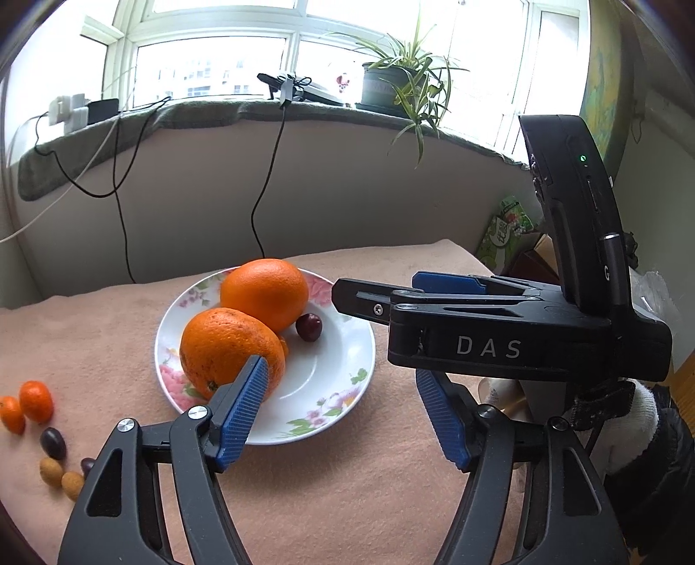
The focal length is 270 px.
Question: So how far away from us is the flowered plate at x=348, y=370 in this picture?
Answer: ~8 inches

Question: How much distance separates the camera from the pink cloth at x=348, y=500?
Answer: ~5 inches

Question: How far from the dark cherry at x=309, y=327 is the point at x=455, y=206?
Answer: ~22 inches

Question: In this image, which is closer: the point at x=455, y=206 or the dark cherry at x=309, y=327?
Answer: The dark cherry at x=309, y=327

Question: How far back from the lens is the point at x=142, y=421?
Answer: ~6 inches

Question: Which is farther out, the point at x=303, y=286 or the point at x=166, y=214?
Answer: The point at x=166, y=214

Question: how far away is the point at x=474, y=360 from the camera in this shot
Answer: ~3 inches

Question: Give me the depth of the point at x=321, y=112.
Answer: ~14 inches

